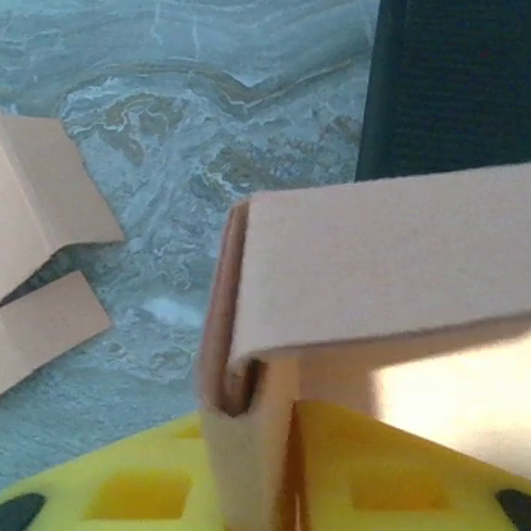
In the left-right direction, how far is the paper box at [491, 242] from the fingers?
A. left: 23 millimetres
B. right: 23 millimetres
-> B.
